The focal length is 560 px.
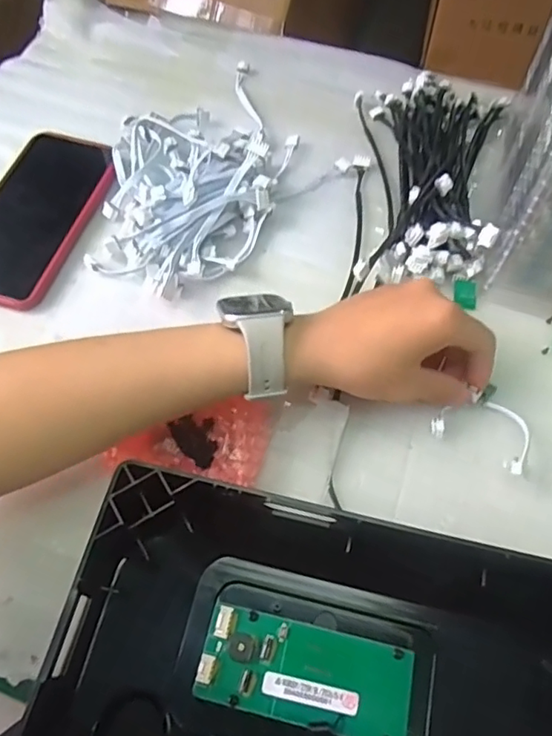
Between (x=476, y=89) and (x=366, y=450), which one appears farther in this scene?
(x=476, y=89)

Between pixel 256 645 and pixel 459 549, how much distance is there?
0.147m

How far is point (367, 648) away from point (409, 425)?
0.452 feet

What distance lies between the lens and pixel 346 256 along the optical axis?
1.426 feet

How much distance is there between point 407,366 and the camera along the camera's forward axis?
32.1cm

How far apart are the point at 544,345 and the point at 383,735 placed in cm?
27.1

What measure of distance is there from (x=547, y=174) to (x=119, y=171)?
1.028ft

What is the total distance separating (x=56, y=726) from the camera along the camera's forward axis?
0.866 feet

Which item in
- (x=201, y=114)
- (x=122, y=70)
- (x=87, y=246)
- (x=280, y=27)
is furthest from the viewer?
(x=280, y=27)

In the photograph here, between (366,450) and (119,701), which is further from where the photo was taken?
(366,450)

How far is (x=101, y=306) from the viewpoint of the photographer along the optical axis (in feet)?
1.364

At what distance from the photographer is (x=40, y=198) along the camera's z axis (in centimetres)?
46.3

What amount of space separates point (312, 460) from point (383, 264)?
16.0cm

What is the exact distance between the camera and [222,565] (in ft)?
1.075

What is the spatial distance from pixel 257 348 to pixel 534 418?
19.9cm

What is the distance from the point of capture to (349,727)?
0.283 metres

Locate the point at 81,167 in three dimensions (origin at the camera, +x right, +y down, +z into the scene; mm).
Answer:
(-166, -171, 479)

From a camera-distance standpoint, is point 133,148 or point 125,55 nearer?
point 133,148

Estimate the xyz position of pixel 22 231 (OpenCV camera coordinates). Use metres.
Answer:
(-0.201, -0.108, 0.445)

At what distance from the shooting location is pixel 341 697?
0.951 ft

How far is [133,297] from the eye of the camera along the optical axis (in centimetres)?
41.7

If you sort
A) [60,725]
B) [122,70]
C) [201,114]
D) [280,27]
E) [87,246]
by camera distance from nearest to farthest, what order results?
[60,725] → [87,246] → [201,114] → [122,70] → [280,27]

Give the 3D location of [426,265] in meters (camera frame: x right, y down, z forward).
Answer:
(0.109, -0.074, 0.407)
